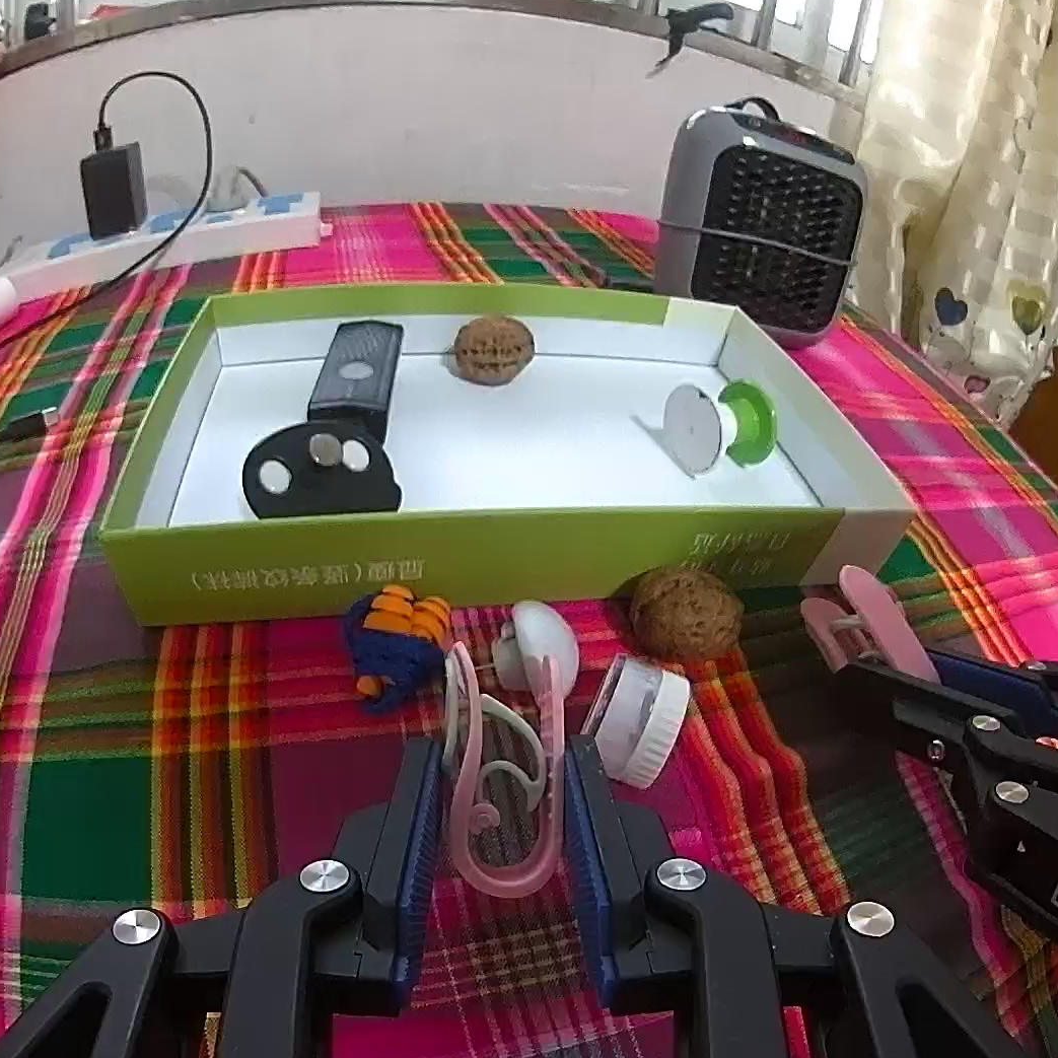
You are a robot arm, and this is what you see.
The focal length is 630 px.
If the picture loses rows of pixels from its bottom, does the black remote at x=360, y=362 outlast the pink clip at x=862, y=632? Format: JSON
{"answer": "yes"}
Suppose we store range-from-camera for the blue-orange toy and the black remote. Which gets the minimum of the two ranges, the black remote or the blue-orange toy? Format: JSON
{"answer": "the blue-orange toy"}
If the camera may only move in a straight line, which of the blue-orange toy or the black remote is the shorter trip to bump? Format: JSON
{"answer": "the blue-orange toy"}
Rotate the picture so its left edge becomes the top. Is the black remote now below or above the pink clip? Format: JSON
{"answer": "above"}
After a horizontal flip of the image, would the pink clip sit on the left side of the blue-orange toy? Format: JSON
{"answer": "yes"}
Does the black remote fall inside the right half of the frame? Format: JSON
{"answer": "no"}
